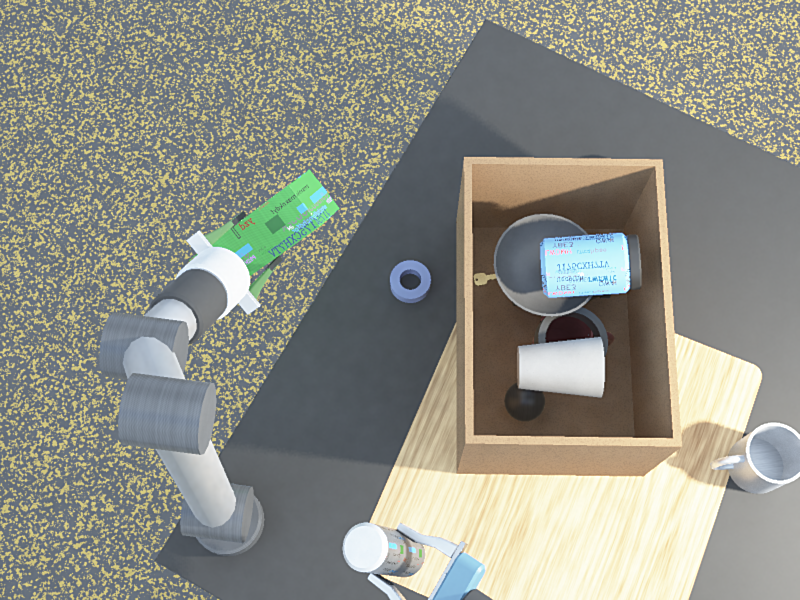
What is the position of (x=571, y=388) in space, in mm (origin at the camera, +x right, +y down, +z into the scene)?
(216, 111, 1368)

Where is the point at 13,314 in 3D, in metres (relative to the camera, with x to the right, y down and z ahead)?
(-0.880, 0.033, 2.473)

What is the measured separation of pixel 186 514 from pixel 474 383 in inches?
17.56

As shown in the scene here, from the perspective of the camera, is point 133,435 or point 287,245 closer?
point 133,435

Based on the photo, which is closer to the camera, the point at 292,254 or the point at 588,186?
the point at 588,186

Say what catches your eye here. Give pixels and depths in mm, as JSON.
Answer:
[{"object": "mug", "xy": [766, 456], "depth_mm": 1516}]

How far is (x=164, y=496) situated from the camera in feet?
7.681

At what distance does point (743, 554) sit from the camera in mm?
1478

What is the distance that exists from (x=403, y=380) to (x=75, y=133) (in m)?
1.420

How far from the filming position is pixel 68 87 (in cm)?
265.9

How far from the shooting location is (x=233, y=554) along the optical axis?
4.798ft

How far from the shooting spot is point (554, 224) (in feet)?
4.837

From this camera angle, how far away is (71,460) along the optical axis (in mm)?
2366

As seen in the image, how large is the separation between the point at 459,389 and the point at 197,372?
1103mm

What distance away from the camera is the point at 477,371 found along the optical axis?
1557 mm

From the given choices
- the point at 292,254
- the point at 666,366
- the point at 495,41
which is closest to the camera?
the point at 666,366

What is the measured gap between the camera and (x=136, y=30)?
2.710m

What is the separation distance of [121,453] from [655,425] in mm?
1361
